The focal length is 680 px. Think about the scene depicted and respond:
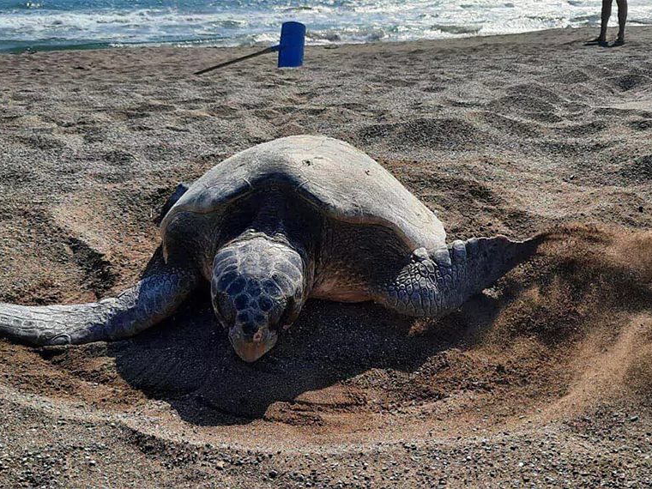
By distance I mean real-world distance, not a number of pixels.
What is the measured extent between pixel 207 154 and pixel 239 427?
9.90ft

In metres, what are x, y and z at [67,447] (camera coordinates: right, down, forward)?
(-0.79, 0.62, 2.08)

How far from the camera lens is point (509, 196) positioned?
13.5ft

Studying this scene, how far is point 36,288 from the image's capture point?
125 inches

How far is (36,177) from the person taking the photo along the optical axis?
443 centimetres

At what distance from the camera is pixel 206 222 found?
305cm

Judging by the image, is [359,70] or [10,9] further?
[10,9]

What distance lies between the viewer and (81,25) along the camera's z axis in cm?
1420

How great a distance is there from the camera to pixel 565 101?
616 cm

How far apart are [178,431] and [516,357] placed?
1.34 m

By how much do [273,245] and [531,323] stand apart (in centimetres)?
115

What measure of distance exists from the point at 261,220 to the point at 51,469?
1270 millimetres

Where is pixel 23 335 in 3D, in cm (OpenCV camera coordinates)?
(-120, 36, 269)

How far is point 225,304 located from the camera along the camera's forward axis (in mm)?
2484

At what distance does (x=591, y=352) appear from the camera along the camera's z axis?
2632 millimetres

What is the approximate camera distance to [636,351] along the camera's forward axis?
2468 millimetres

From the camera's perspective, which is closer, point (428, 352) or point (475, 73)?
point (428, 352)

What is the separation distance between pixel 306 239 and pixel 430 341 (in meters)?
0.67

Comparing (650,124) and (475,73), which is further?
(475,73)

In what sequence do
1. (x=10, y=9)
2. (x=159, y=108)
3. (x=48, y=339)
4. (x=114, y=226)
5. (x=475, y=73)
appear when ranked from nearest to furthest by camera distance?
(x=48, y=339) < (x=114, y=226) < (x=159, y=108) < (x=475, y=73) < (x=10, y=9)

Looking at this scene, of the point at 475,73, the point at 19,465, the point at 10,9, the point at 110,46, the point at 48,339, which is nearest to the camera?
the point at 19,465

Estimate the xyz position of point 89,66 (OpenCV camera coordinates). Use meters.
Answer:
(-3.07, -2.31, 8.82)

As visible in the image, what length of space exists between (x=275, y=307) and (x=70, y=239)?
1647mm
